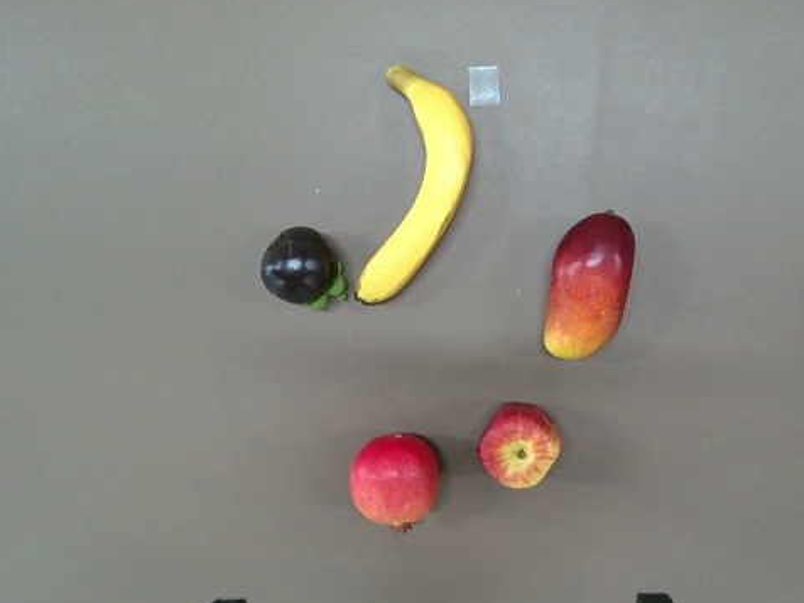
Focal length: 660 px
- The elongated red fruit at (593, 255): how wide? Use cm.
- That'd be about 6.1 centimetres.
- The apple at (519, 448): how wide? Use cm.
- That'd be about 6.1 centimetres.
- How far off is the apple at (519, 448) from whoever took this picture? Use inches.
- I'd estimate 21.2 inches.
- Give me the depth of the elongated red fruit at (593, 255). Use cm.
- Its depth is about 50.3 centimetres.
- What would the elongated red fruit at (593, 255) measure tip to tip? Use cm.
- around 11.5 centimetres
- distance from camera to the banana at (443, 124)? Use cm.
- I'd say 51.0 centimetres.
